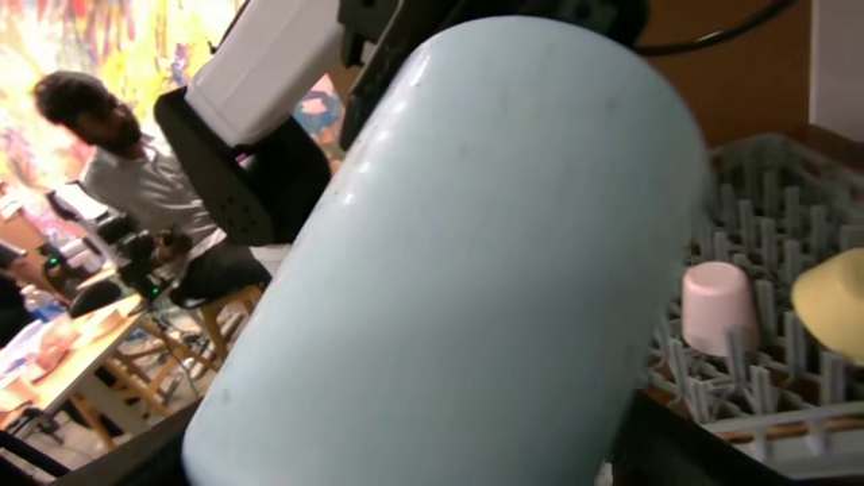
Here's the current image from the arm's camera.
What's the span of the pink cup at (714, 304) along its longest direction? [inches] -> 4.1 in
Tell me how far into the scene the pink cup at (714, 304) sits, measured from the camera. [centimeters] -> 45.4 cm
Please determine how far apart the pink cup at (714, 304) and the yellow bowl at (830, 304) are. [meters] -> 0.092 m
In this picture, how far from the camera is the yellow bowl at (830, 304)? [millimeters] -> 378 mm
